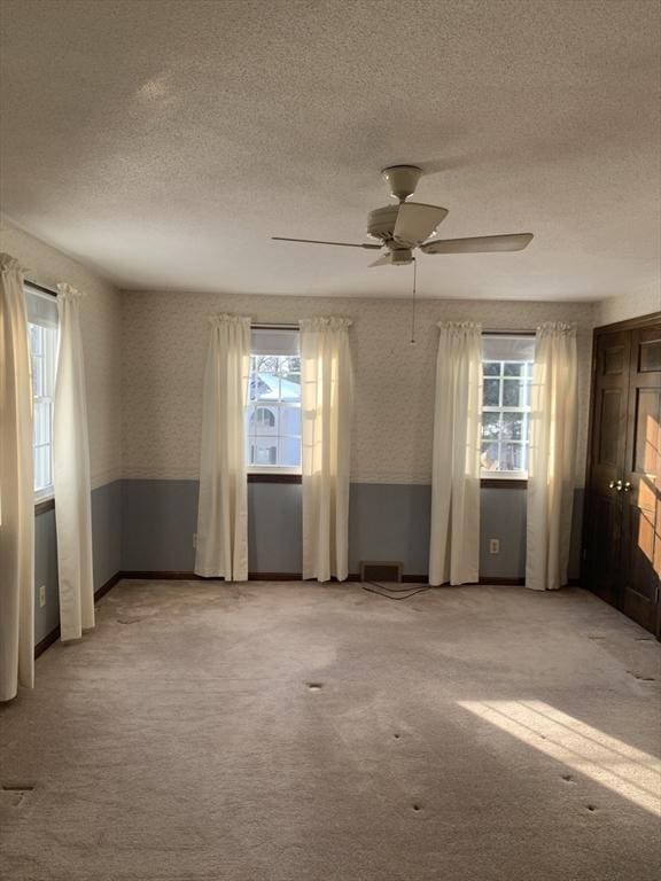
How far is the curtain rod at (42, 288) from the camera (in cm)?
378.3
